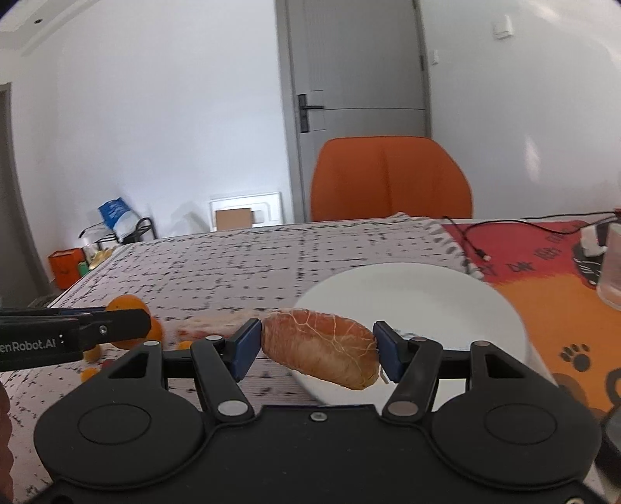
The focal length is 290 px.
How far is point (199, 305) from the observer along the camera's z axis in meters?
0.325

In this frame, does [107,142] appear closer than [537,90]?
No

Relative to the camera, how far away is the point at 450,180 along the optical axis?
74.9 cm

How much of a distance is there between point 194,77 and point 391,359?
1.894 metres

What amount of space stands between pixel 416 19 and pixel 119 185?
2262mm

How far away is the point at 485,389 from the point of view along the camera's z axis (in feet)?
0.186

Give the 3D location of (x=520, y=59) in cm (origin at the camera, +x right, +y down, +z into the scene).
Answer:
(67.4, -65.8, 61.7)

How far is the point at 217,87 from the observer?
1439mm

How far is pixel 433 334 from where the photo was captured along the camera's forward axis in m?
0.245

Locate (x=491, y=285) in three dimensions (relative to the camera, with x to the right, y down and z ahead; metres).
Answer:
(0.222, 0.039, 0.324)

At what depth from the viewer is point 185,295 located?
13.42 inches

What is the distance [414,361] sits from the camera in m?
0.079

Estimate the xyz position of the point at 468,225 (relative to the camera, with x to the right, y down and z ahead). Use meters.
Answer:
(0.290, -0.060, 0.508)

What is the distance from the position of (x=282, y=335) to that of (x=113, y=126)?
2158mm

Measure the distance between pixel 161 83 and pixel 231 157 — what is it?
28.52 inches

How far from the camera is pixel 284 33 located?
4.269 feet

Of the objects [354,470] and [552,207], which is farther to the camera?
[552,207]

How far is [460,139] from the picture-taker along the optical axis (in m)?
1.217

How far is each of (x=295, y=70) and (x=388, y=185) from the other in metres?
1.108

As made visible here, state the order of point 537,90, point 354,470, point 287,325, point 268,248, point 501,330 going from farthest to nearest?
point 537,90 → point 268,248 → point 501,330 → point 287,325 → point 354,470

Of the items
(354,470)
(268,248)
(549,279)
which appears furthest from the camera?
(268,248)

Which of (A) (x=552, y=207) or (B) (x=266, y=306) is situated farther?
(A) (x=552, y=207)

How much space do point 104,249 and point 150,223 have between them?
1.642ft
